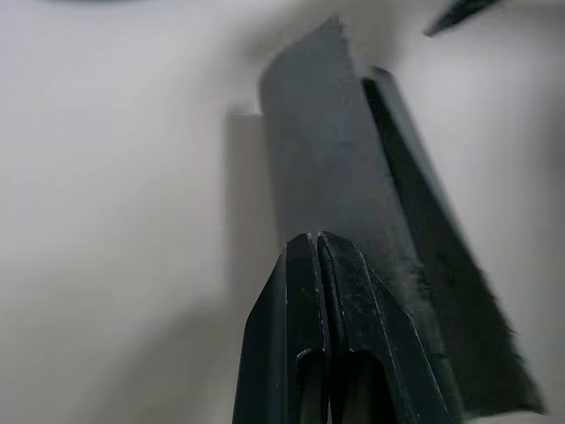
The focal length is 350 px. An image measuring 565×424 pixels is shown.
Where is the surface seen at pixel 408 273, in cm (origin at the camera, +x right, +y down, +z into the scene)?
(3.1, 1.5, 8.5)

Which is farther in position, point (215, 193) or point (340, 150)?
point (215, 193)

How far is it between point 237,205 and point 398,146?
0.233 feet

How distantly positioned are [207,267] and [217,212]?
0.99 inches

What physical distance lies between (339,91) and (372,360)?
88 millimetres

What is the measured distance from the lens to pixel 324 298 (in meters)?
0.068

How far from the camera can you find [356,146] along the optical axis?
0.350ft

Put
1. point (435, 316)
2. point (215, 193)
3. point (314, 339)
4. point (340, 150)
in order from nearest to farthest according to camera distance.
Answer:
point (314, 339)
point (435, 316)
point (340, 150)
point (215, 193)

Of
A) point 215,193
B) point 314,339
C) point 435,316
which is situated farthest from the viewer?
point 215,193

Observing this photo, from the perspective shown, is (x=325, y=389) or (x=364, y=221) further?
(x=364, y=221)

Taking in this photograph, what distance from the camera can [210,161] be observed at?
164 mm

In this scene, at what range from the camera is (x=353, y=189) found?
0.103 meters

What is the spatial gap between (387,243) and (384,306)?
1.04 inches

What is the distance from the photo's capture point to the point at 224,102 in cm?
18.1

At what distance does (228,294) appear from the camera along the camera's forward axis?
0.133m

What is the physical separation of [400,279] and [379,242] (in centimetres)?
1.1

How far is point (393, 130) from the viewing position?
0.120m

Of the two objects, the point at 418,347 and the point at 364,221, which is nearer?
the point at 418,347

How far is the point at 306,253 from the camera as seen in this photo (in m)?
0.077

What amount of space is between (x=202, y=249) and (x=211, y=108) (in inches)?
3.10

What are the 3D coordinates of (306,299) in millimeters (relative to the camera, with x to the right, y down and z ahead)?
(5, 16, 66)

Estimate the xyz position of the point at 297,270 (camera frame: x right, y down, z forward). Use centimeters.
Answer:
(0.3, 1.2, 7.2)

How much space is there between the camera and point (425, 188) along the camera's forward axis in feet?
0.354
